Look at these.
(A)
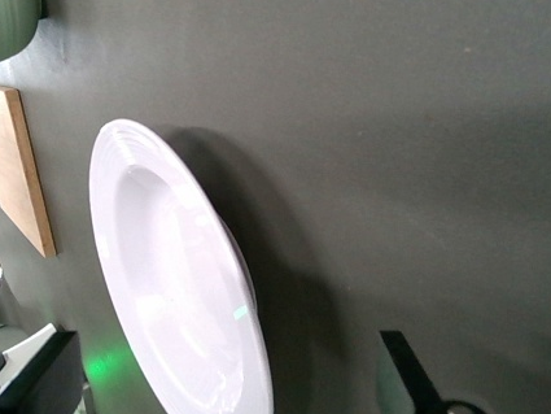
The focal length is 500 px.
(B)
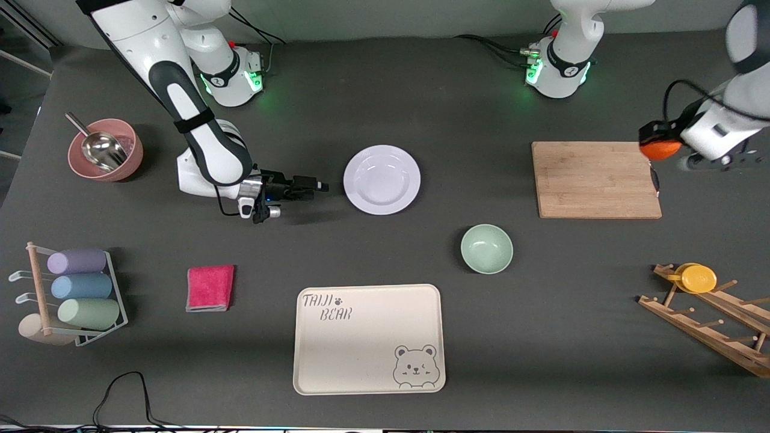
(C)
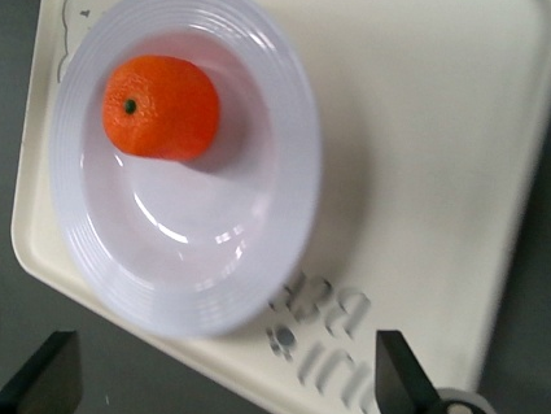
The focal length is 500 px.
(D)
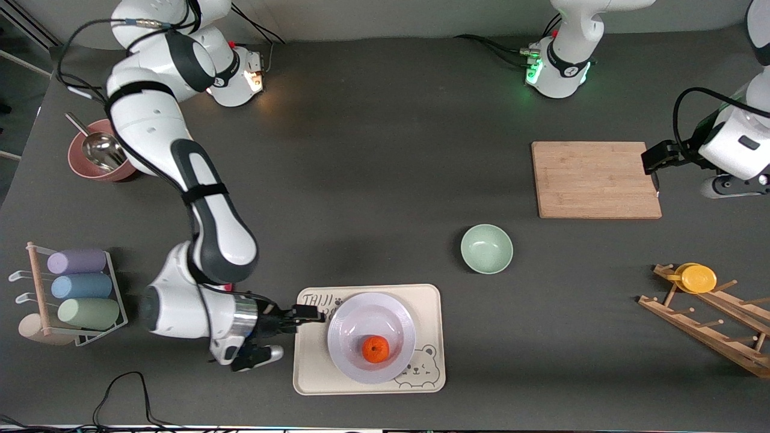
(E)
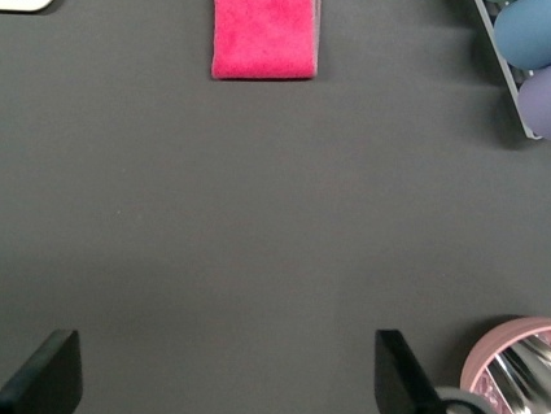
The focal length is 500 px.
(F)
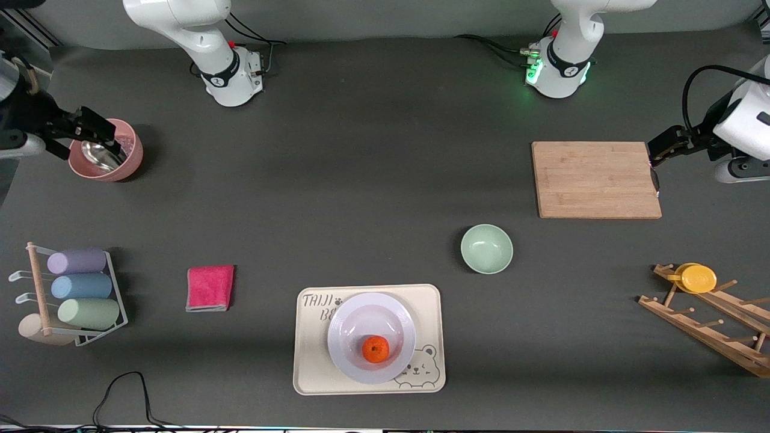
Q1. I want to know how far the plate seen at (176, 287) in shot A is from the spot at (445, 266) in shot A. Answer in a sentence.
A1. A string stretched from the plate seen at (176, 287) in shot A to the spot at (445, 266) in shot A would measure 21.3 cm.

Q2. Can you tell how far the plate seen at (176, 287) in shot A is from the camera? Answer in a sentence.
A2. Measured from the camera, the plate seen at (176, 287) in shot A is 34.8 cm away.

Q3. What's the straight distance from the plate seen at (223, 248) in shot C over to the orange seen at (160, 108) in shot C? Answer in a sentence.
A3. The Euclidean distance from the plate seen at (223, 248) in shot C to the orange seen at (160, 108) in shot C measures 10.4 cm.

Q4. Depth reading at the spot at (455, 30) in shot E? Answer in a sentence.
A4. Looking through the camera, the spot at (455, 30) in shot E is about 58.2 cm away.

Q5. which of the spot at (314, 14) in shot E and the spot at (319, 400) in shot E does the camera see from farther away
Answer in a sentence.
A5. Looking at the spot at (314, 14) in shot E and the spot at (319, 400) in shot E, the one further back is the spot at (319, 400) in shot E.

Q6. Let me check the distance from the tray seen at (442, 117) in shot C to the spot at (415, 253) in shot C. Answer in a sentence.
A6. The actual distance between the tray seen at (442, 117) in shot C and the spot at (415, 253) in shot C is close to 7.3 cm.

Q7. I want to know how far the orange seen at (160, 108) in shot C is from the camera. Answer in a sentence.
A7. Relative to the camera, the orange seen at (160, 108) in shot C sits at a depth of 27.3 cm.

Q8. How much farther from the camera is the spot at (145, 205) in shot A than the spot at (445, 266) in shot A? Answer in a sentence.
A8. Along the optical axis, the spot at (145, 205) in shot A lies beyond the spot at (445, 266) in shot A by 15.4 cm.

